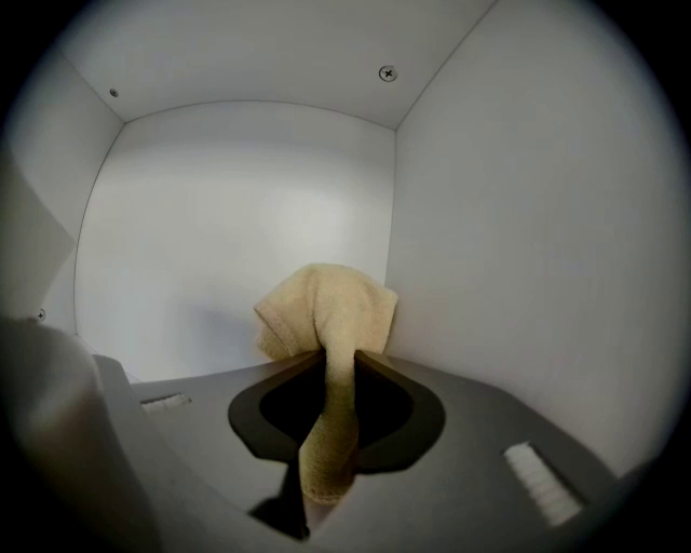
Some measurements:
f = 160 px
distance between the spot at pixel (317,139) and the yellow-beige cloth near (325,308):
144 mm
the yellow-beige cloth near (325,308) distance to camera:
105 mm
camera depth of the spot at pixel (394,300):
118 mm
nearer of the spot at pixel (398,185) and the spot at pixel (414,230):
The spot at pixel (414,230)
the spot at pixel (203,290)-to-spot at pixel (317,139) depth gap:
21 mm
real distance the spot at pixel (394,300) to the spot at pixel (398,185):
98 mm
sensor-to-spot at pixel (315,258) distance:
119 mm
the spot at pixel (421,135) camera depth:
98 mm
